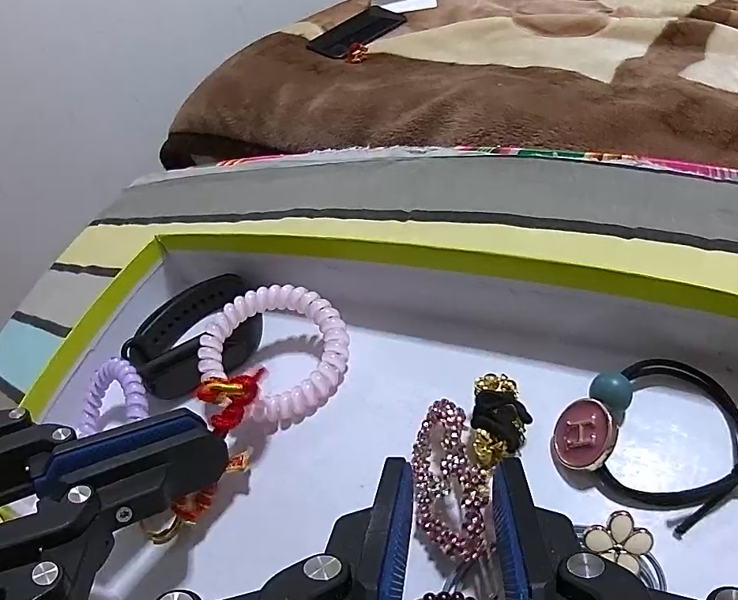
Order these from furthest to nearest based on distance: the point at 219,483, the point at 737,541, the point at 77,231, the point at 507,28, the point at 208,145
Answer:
the point at 77,231 > the point at 208,145 > the point at 507,28 > the point at 219,483 > the point at 737,541

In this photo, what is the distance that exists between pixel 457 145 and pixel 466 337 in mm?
292

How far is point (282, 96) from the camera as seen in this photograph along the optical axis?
0.616 m

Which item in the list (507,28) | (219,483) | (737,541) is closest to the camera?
(737,541)

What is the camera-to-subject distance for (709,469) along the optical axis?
0.106 metres

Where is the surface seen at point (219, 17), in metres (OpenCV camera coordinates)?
(-0.487, -0.864, 1.264)

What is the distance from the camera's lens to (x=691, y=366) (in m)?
0.126

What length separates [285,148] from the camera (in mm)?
581

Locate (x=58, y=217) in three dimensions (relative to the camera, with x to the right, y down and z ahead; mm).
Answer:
(-934, -265, 1221)

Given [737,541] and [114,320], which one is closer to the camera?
[737,541]

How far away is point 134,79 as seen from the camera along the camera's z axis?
47.19 inches

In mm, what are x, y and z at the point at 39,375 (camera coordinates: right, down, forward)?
(-153, 29, 184)

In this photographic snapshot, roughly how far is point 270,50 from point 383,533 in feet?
2.551

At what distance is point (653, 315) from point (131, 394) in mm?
184

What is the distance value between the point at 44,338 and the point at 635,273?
33.2 centimetres

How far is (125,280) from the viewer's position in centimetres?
22.2

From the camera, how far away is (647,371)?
130 millimetres

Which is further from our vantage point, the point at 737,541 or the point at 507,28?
the point at 507,28

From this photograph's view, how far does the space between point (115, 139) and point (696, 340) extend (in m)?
1.494

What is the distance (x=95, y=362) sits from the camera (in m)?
0.209

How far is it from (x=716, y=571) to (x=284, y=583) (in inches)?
4.22

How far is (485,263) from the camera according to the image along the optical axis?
0.152 m

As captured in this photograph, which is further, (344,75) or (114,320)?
(344,75)
